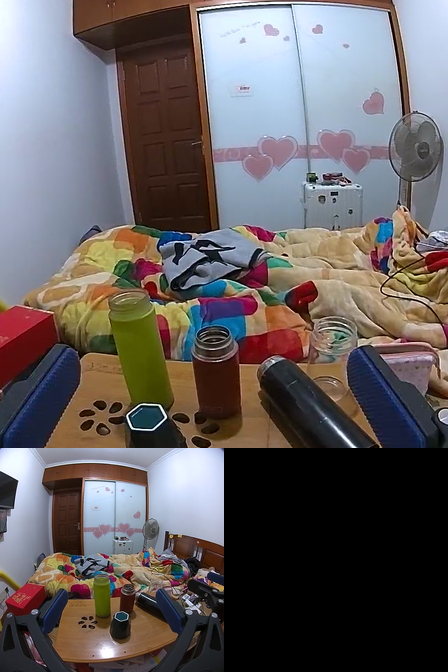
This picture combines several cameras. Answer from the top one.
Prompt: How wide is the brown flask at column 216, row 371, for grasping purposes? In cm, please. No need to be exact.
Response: About 6 cm

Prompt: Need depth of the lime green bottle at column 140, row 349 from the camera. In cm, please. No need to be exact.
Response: About 39 cm

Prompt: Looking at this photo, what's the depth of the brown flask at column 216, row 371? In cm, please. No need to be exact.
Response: About 38 cm

